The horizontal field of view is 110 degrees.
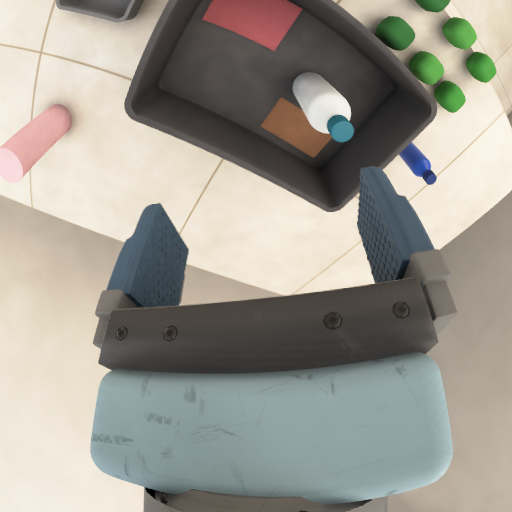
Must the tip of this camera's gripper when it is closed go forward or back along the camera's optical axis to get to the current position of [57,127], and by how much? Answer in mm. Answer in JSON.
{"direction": "forward", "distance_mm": 234}

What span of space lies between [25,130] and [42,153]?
0.058 m

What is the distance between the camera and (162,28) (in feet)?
0.711

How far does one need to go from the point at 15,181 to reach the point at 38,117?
131mm

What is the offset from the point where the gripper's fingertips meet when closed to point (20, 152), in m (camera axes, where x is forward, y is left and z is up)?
(0.153, 0.378, 0.143)

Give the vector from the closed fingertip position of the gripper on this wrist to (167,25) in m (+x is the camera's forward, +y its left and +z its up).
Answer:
(0.092, 0.109, 0.254)

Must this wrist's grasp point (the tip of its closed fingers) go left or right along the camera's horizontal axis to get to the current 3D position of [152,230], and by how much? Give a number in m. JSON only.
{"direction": "left", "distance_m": 0.050}

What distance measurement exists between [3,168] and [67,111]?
18.1 cm

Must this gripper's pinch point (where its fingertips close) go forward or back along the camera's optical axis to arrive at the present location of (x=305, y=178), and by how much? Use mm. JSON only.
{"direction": "forward", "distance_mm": 332}

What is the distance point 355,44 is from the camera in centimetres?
31.1

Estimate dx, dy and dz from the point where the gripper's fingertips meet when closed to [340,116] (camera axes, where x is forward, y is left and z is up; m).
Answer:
(0.137, -0.093, 0.139)

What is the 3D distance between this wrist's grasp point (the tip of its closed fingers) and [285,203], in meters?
0.501

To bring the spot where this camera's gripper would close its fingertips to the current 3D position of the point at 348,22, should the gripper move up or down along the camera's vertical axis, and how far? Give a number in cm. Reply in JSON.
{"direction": "up", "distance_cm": 25.4}

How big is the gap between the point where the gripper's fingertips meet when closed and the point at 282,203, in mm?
500

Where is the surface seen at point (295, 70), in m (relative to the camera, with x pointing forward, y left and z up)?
(0.371, -0.067, 0.313)

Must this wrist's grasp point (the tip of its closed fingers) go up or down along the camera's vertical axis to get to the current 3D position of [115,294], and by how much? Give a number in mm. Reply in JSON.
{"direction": "down", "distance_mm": 36}

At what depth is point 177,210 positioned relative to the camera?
621 mm

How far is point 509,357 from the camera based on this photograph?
77.1 centimetres

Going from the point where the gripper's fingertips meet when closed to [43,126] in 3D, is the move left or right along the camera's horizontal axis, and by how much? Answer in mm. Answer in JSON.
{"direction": "left", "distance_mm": 384}

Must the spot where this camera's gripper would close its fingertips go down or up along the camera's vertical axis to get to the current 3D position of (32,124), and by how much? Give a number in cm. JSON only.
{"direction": "up", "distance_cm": 21.1}
